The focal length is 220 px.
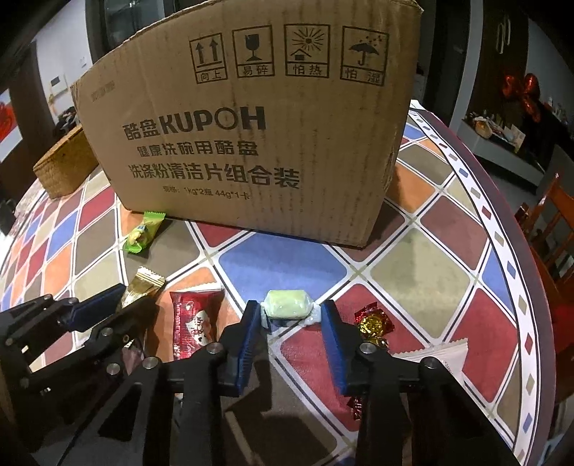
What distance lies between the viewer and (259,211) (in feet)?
0.46

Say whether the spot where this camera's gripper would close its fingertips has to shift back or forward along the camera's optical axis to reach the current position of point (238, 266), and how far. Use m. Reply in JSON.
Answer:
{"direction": "forward", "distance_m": 0.018}

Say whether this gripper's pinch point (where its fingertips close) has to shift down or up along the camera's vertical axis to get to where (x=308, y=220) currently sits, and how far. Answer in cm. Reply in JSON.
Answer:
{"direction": "up", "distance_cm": 5.3}

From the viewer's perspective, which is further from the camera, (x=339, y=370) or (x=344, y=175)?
(x=344, y=175)

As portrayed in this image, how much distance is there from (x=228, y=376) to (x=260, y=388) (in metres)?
0.05

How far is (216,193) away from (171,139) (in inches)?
1.83

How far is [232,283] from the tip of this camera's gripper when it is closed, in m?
0.04

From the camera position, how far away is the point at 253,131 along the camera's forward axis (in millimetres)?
93

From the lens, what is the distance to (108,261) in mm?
152

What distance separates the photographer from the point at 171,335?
0.386ft

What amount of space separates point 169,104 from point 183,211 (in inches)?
3.61

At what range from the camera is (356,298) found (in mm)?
131

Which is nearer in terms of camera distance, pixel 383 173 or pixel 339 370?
pixel 339 370

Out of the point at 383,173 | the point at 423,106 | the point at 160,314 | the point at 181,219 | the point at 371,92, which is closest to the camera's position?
the point at 371,92

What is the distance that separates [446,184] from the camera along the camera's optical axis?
20.0cm

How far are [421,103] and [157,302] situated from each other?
3.69 metres

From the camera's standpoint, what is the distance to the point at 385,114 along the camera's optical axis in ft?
0.23

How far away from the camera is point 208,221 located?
0.540 feet

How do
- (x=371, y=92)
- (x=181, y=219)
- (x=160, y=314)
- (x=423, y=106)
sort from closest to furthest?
(x=371, y=92), (x=160, y=314), (x=181, y=219), (x=423, y=106)

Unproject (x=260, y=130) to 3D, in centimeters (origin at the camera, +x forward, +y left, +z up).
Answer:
(9.2, 1.4, 5.4)

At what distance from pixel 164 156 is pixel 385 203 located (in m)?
0.18

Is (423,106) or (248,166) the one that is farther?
(423,106)

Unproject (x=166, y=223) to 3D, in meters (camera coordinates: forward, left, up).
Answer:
(0.175, 0.110, 0.021)

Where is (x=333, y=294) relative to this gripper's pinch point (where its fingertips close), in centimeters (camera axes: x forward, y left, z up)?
(0.4, -2.6, 0.7)

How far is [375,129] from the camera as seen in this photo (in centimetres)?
7.8

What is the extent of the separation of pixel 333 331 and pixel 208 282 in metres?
0.09

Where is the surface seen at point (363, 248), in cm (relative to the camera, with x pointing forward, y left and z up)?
(15.3, -5.3, -0.1)
